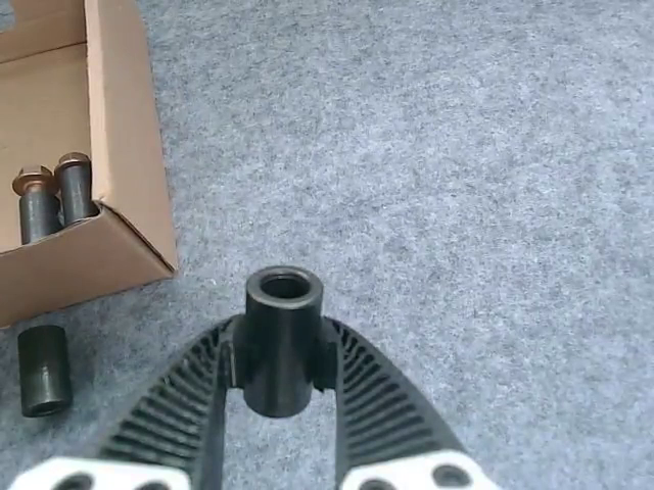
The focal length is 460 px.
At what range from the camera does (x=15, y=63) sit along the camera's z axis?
0.303 metres

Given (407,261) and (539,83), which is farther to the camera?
(539,83)

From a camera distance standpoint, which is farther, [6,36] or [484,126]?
[6,36]

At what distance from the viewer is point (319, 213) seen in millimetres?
233

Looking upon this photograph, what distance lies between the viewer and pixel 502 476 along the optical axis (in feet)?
0.571

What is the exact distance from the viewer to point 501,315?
0.201 m

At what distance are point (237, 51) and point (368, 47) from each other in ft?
0.277

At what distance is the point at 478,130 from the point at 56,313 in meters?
0.231

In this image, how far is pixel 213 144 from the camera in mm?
261

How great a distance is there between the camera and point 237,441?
0.189 m

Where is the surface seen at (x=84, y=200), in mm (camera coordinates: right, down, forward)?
(-117, -21, 216)

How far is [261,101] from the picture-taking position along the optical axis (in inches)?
10.80

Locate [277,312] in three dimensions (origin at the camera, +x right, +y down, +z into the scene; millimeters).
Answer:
(-14, 16, 109)

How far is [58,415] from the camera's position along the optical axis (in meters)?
0.200

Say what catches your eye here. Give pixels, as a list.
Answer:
- held sleeve (283, 296)

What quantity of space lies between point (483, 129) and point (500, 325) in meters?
0.108

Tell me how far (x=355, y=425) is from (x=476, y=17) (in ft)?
0.912

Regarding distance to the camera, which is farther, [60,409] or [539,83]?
[539,83]
